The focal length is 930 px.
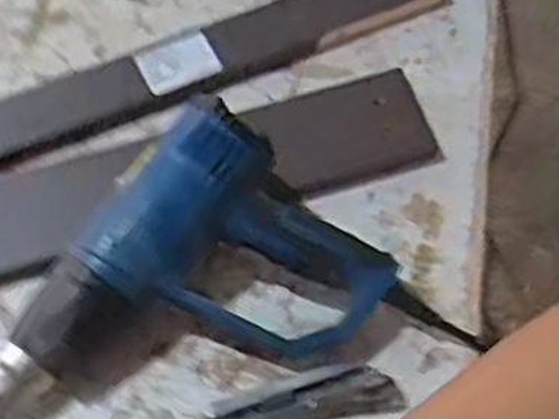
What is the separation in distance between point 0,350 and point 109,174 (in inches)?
6.52

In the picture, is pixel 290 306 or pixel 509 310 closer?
pixel 290 306

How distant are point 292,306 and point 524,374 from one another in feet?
0.89

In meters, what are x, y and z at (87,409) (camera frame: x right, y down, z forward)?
(-0.138, 0.143, 0.649)

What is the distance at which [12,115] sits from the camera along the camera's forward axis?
750 millimetres

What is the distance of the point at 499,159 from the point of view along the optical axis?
1685mm

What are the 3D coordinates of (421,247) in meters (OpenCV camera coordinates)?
(0.109, 0.030, 0.728)

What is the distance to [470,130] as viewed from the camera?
2.550 ft

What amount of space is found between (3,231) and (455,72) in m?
0.39

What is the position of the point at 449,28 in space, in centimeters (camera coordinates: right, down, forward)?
(14.2, -15.0, 81.8)

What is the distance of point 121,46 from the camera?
802 millimetres

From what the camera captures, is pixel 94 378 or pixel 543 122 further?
pixel 543 122

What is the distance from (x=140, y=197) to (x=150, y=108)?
5.83 inches

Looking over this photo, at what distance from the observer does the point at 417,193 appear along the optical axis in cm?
74.5

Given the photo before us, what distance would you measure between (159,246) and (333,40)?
0.26 m

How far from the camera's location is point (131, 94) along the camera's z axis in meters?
0.76

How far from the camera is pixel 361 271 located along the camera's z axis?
67.3cm

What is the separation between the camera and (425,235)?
2.400 feet

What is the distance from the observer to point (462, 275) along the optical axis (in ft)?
2.37

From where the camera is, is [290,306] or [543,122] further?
[543,122]

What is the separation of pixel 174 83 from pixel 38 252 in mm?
179
